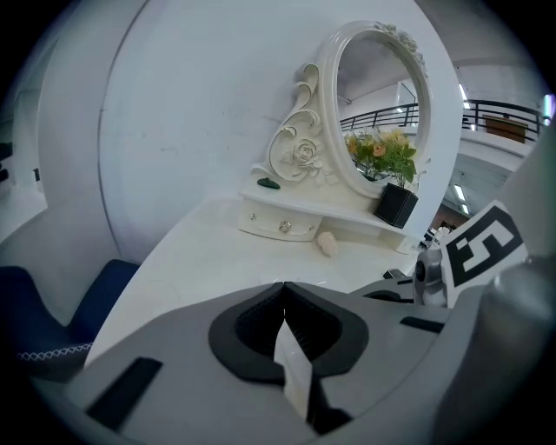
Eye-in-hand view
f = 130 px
Out of the spot at pixel (192, 143) and the spot at pixel (364, 230), which one is the farther away?
A: the spot at pixel (192, 143)
B: the spot at pixel (364, 230)
Answer: B
Identify the one closer to the camera: the spot at pixel (228, 278) or the spot at pixel (197, 215).
A: the spot at pixel (197, 215)
B: the spot at pixel (228, 278)
Answer: B
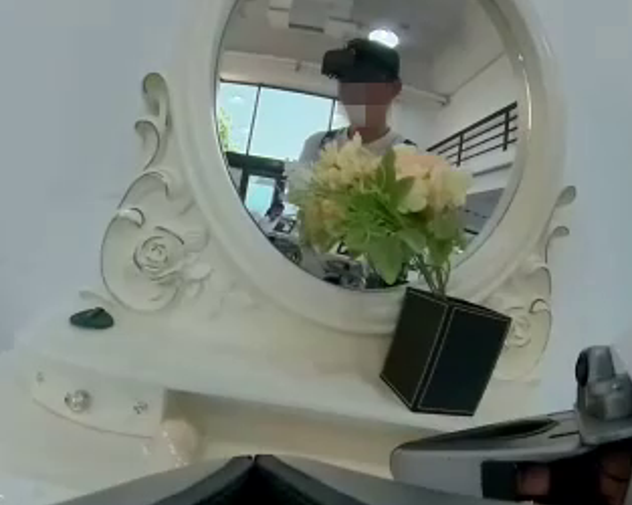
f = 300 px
Out of the spot at pixel (136, 314) and the spot at pixel (71, 330), which one is the farther away?
A: the spot at pixel (136, 314)
B: the spot at pixel (71, 330)
Answer: A
Identify the one closer to the camera: the spot at pixel (211, 148) or the spot at pixel (3, 501).
A: the spot at pixel (3, 501)
B: the spot at pixel (211, 148)
Answer: A
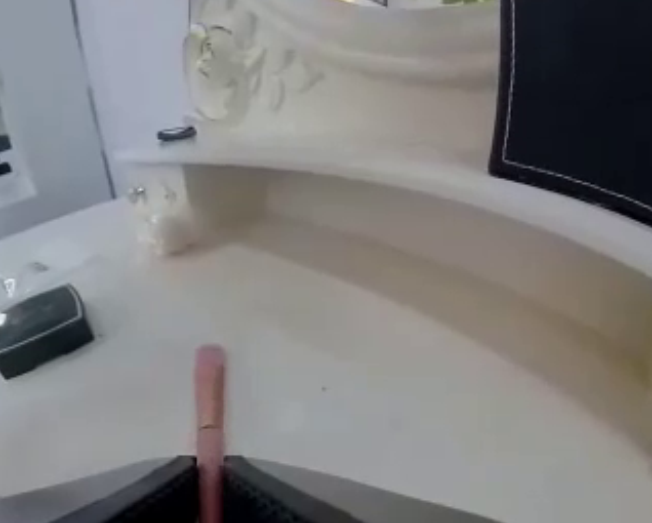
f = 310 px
Out of the spot at pixel (208, 345) and the spot at pixel (437, 245), which one is the farther away?
A: the spot at pixel (437, 245)
B: the spot at pixel (208, 345)
Answer: A
Identify the one closer to the camera: the spot at pixel (35, 247) or the compact located at (42, 325).
A: the spot at pixel (35, 247)
B: the compact located at (42, 325)
Answer: B
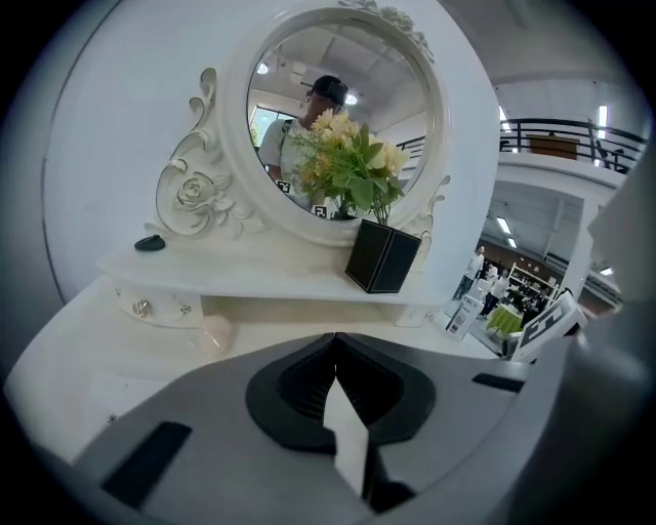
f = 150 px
Out of the spot at pixel (211, 238) and the spot at pixel (343, 161), which one is the farther away?
A: the spot at pixel (343, 161)
B: the spot at pixel (211, 238)
Answer: B
Identify the one closer to the camera: the spot at pixel (195, 304) or the spot at pixel (379, 362).
A: the spot at pixel (195, 304)
B: the spot at pixel (379, 362)
Answer: B
